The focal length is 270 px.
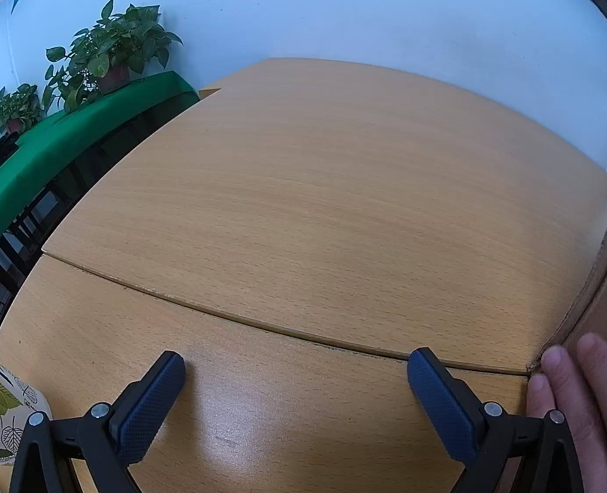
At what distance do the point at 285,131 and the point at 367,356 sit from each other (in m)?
0.220

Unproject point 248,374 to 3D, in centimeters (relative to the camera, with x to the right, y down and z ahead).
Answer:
(-2.2, 5.2, 9.9)

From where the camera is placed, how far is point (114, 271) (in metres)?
0.134

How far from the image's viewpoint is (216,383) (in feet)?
0.314

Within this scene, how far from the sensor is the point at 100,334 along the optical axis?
0.106 meters

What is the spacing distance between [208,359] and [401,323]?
8.9 cm

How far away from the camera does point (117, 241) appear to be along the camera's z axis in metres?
0.151

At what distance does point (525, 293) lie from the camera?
123 millimetres

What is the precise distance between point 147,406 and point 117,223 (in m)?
0.150

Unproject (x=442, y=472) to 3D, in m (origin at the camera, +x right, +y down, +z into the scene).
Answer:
(0.056, 0.085, 0.065)

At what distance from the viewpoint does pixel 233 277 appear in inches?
5.21

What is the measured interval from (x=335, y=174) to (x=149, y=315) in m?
0.155

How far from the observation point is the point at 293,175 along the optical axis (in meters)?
0.192

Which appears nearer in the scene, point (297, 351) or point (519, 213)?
point (297, 351)

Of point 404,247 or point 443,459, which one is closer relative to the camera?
point 443,459

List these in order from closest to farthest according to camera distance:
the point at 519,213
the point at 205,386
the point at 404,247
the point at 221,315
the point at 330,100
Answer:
the point at 205,386, the point at 221,315, the point at 404,247, the point at 519,213, the point at 330,100

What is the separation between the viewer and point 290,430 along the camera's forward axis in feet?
0.271

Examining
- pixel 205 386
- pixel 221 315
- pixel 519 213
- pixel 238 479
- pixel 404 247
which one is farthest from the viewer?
pixel 519 213

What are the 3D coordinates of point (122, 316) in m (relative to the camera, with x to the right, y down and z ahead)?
(-0.095, 0.035, 0.114)

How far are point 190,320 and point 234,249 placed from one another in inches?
1.84

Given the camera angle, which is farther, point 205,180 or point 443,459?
point 205,180

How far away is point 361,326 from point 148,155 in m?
0.256

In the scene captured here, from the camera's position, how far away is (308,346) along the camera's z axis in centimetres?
10.8
